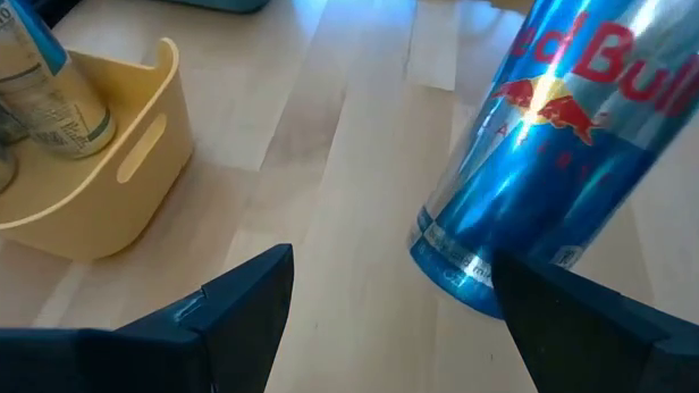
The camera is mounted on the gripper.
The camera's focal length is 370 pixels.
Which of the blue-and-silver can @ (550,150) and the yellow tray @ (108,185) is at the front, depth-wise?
the blue-and-silver can
